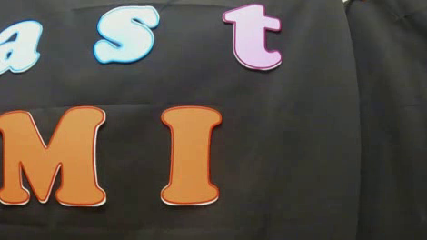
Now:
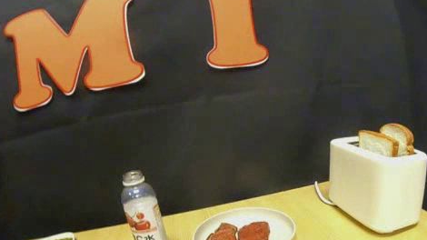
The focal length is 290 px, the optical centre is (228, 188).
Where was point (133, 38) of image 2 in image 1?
[99, 164]
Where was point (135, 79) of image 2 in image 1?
[97, 203]
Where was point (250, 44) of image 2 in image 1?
[202, 182]
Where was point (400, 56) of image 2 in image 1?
[357, 188]
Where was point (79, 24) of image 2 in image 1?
[56, 138]
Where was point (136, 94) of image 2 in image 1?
[97, 215]
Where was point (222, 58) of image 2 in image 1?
[174, 195]
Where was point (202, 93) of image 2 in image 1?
[153, 224]
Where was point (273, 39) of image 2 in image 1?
[226, 177]
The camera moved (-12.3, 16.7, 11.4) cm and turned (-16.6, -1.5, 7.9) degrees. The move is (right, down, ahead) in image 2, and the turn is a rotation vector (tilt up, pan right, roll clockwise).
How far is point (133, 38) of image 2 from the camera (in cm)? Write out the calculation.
Same point in image 1: (99, 164)
Lens distortion: too large to triangulate
Depth by eye: about 58.4 cm
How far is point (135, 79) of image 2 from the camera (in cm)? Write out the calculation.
Same point in image 1: (97, 203)
Lens distortion: too large to triangulate
Depth by eye: about 62.6 cm
